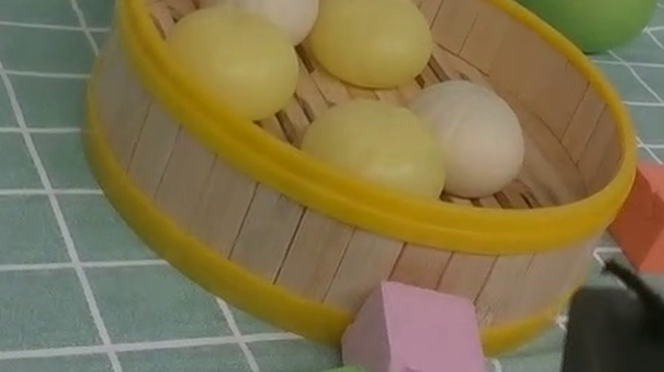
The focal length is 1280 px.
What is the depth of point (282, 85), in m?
0.501
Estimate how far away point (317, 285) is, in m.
0.445
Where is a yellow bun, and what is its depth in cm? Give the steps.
Pixel: (230, 47)
Edge pixels: (188, 15), (291, 99)
Apparent size = sqrt((291 - 188)**2 + (99 - 15)**2) = 133 px
Actual size ~ 5.2 cm
Distance from the camera = focal length * actual size / apparent size = 1280 * 5.2 / 133 = 50.0 cm
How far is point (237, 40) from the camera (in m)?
0.495
